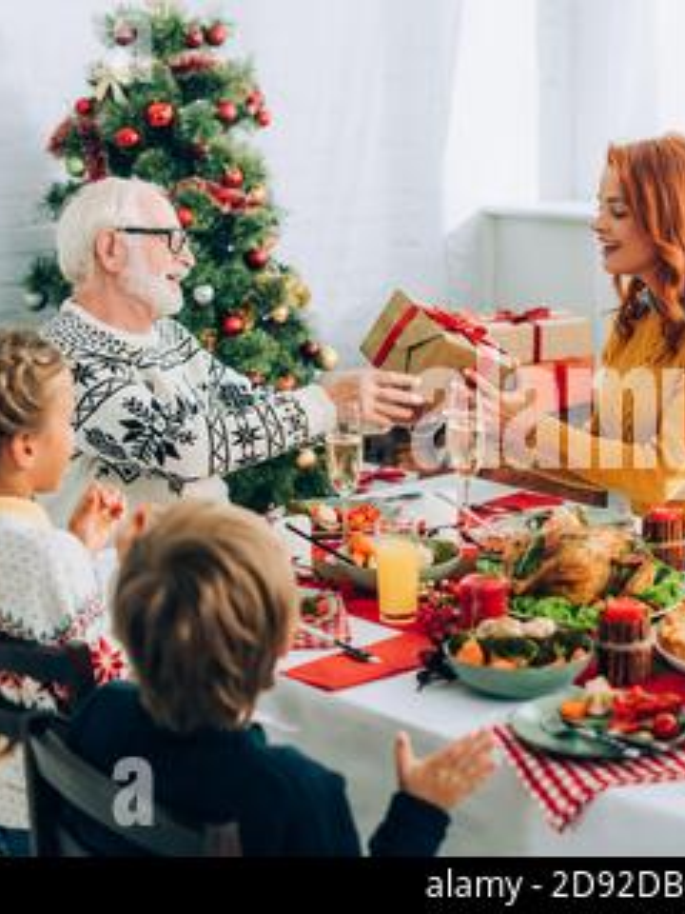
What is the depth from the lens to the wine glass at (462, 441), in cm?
271.3
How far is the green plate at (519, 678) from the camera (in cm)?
207.0
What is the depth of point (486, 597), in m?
2.273
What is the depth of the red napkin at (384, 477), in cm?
340.6
